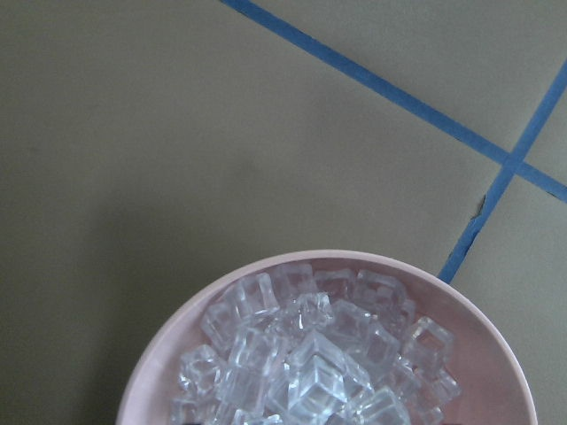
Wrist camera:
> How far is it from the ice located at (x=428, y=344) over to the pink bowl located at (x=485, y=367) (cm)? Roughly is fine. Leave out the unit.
3
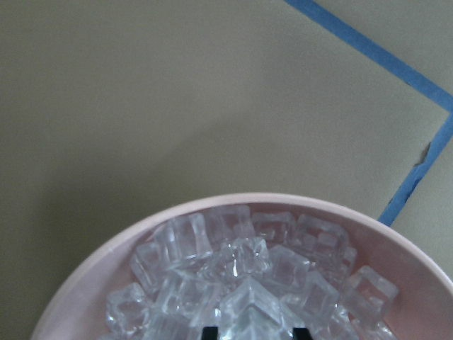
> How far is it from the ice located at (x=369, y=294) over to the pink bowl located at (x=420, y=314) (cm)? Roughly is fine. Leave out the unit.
3
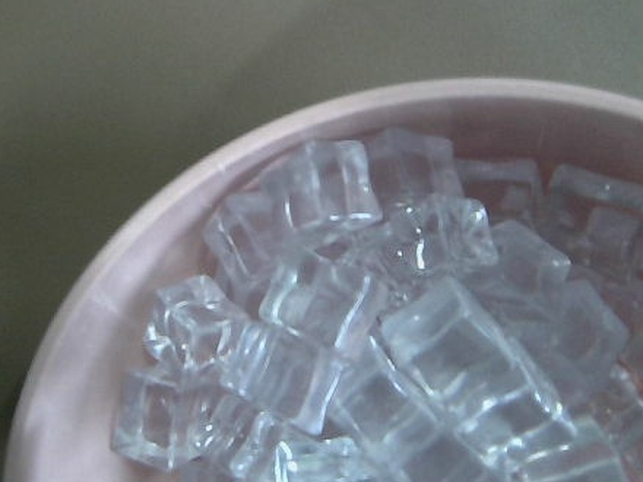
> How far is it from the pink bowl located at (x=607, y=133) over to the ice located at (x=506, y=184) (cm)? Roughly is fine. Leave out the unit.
4
